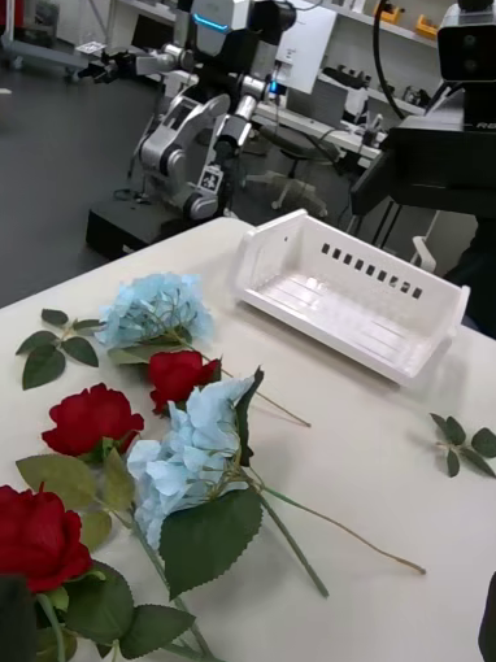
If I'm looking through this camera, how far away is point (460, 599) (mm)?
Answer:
500
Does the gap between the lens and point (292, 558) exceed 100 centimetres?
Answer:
no
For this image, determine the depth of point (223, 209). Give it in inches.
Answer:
108.5
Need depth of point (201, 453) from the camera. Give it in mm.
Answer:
426
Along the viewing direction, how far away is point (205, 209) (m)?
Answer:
2.539
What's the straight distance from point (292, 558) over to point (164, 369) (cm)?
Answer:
24.1
